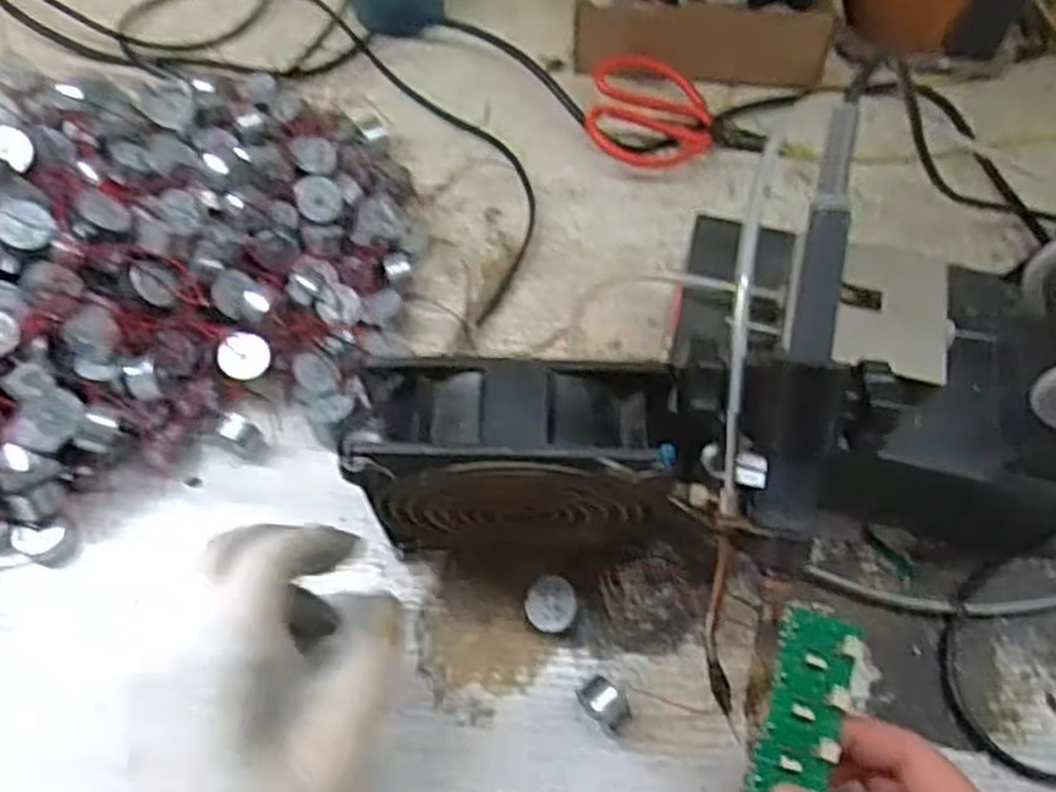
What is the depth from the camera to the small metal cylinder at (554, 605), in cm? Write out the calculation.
Edge pixels: (551, 574), (551, 634)
Actual size across the line of sight ≈ 2.7 cm
Apparent size = 634 - 574 = 60 px
Focal length ≈ 820 px
Depth = focal length · actual size / apparent size = 820 · 2.7 / 60 = 36.9 cm
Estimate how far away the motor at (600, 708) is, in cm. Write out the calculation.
Edge pixels: (583, 682), (626, 723)
Actual size across the line of sight ≈ 2.5 cm
Apparent size = √((626 - 583)² + (723 - 682)²) = 59 px
Depth = focal length · actual size / apparent size = 820 · 2.5 / 59 = 34.7 cm
